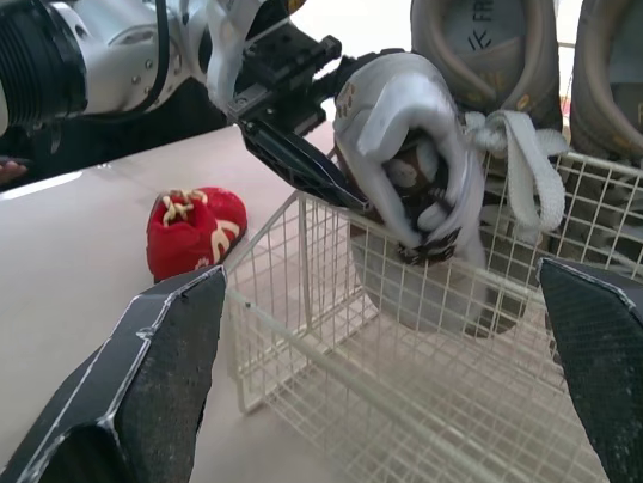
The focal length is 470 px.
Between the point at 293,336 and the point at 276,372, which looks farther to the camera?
the point at 276,372

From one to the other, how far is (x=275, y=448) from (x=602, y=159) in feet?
0.815

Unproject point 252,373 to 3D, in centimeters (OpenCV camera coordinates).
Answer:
(-5.0, 9.6, 34.6)

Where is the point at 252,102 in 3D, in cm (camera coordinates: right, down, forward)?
(-3.5, -7.0, 23.5)

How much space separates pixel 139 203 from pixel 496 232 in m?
0.454

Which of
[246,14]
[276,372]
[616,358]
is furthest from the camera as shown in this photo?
[276,372]

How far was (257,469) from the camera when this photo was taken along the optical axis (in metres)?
0.285

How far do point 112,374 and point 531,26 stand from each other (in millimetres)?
239

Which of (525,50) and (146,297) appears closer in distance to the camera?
(146,297)

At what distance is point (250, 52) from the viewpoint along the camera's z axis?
0.234m

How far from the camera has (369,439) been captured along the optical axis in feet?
0.988

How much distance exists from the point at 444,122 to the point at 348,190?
5.6 cm

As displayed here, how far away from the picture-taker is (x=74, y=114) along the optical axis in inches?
10.59

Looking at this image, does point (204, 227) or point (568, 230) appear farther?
point (204, 227)

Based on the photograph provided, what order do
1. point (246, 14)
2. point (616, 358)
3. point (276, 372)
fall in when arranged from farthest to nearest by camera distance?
point (276, 372) → point (246, 14) → point (616, 358)

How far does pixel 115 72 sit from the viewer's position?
26.6cm

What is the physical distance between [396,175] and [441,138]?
2.6 cm

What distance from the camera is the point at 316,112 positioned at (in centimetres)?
26.0

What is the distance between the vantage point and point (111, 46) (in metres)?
0.259

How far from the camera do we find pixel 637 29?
20.2 centimetres

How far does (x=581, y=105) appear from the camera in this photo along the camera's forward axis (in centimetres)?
21.9

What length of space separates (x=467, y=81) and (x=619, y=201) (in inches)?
3.80

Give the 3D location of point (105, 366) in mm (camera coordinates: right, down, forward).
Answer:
(-29, 17, 64)
